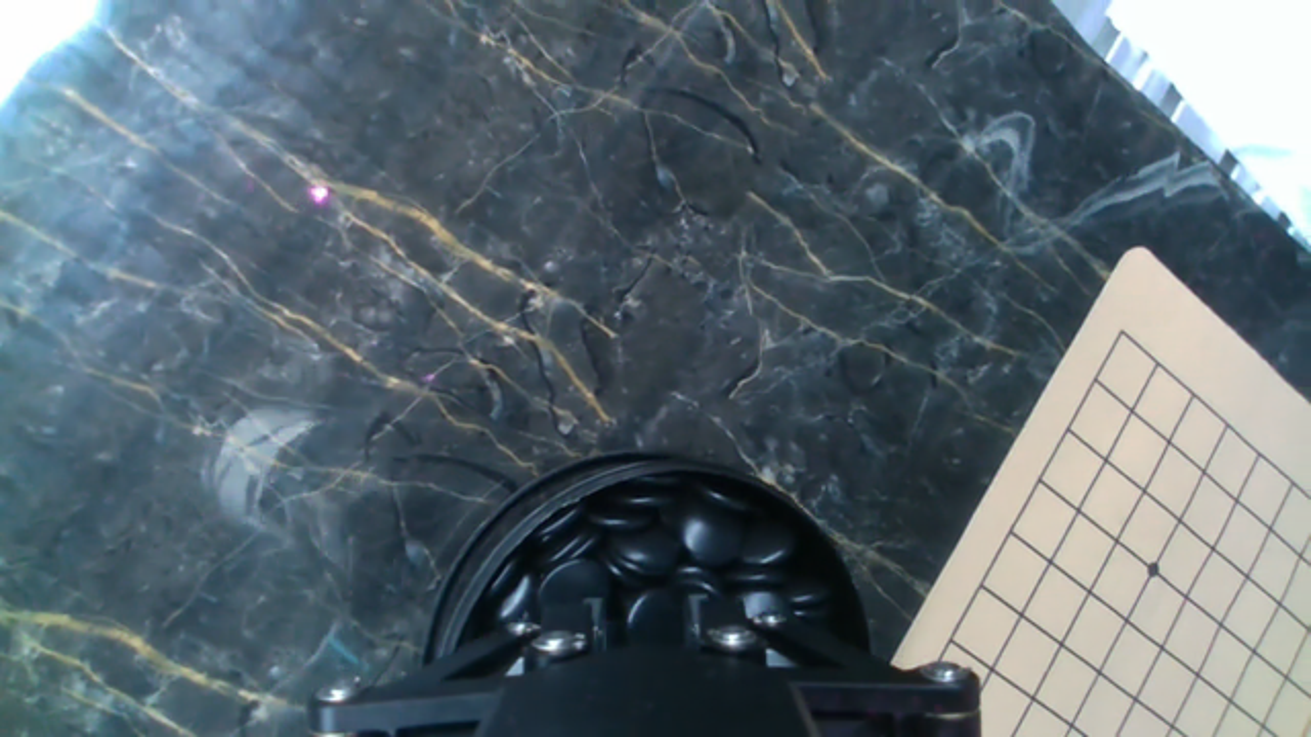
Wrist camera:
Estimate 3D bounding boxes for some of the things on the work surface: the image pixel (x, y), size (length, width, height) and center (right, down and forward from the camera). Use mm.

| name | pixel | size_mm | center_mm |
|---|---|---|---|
| black bowl | [461, 594] | [127, 56, 52] | [-4, 53, 283] |

